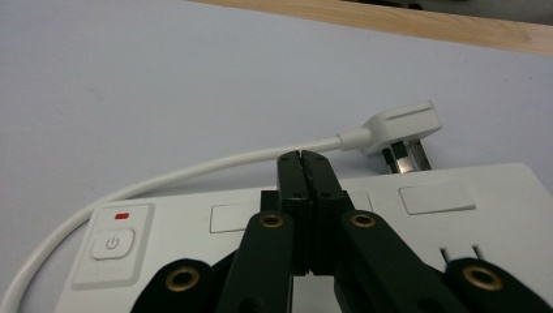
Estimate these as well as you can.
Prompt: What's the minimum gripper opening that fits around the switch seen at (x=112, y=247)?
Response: 0.7 inches

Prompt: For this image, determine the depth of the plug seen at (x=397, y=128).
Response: 5.7 inches

